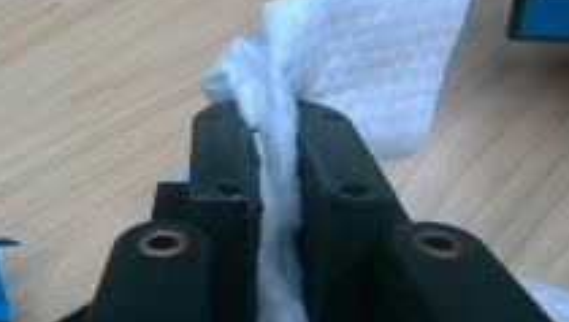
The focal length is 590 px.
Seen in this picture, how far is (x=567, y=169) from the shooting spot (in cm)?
16.5

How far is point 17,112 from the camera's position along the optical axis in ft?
0.630

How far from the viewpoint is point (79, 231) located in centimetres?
15.9

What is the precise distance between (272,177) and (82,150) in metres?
0.113

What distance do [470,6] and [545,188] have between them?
0.258 ft

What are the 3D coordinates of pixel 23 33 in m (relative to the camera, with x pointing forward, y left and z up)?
(0.221, 0.104, 0.051)

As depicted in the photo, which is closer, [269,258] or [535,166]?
[269,258]

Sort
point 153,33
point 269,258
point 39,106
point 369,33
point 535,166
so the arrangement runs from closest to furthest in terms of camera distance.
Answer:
1. point 269,258
2. point 369,33
3. point 535,166
4. point 39,106
5. point 153,33

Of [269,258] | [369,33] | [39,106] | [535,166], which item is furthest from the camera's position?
[39,106]

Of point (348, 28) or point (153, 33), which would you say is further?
point (153, 33)

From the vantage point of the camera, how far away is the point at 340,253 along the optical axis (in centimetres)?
7.0

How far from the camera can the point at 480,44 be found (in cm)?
19.9

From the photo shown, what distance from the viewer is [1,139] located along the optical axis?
184 millimetres

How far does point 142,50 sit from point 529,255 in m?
0.140

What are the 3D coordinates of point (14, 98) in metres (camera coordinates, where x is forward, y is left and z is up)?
(0.197, 0.095, 0.022)

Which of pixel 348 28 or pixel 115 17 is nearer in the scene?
pixel 348 28

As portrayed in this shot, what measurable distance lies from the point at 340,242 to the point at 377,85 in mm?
48

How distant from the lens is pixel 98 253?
0.155 metres

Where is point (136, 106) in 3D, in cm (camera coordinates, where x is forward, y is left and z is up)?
(19.0, 4.9, 1.8)

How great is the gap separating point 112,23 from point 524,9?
0.482ft

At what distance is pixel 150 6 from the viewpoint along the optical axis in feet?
0.741

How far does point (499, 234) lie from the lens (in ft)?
0.504

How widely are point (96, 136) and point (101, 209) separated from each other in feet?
0.097
